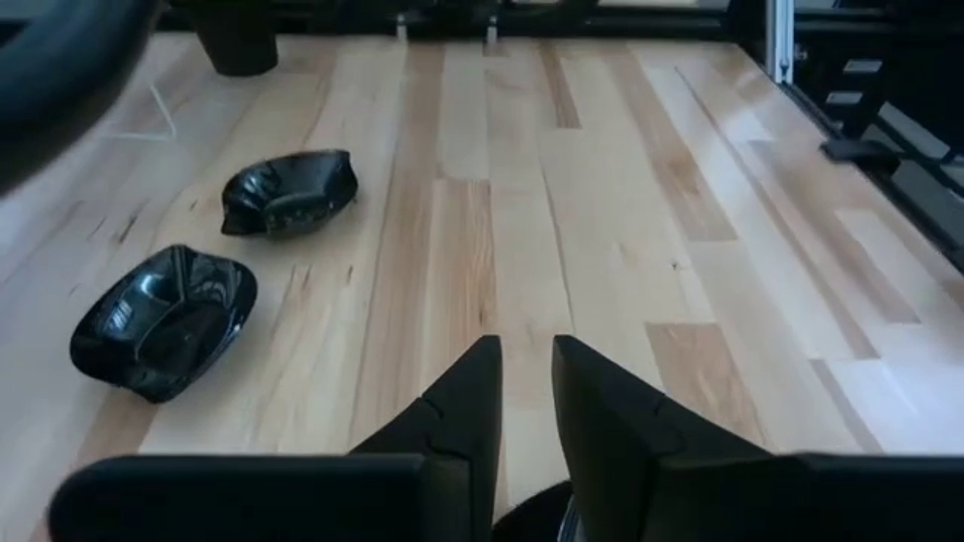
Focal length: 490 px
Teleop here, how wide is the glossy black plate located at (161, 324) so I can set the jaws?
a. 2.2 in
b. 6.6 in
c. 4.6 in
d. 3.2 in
d.
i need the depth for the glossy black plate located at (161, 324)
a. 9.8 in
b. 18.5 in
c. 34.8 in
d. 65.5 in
a.
